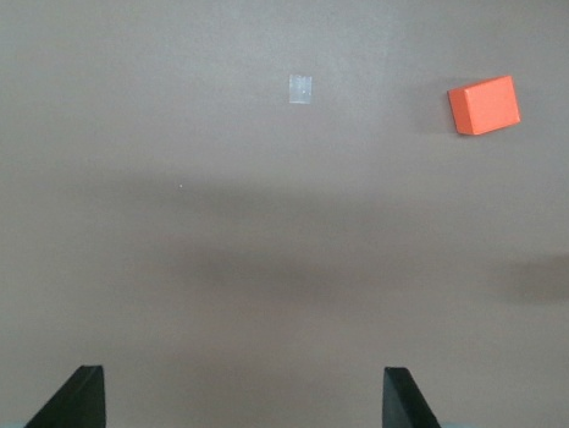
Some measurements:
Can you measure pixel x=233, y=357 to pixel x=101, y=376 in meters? Approximately 0.423 metres.
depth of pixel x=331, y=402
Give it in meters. It's 0.595 metres away.
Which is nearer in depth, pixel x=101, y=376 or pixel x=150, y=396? Pixel x=101, y=376, it seems.
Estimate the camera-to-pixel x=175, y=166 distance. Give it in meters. It's about 0.533 metres away.
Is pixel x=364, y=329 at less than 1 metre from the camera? yep
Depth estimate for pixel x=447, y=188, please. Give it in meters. Its depth is about 0.544 metres.
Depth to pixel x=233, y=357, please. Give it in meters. Depth: 0.582 metres.
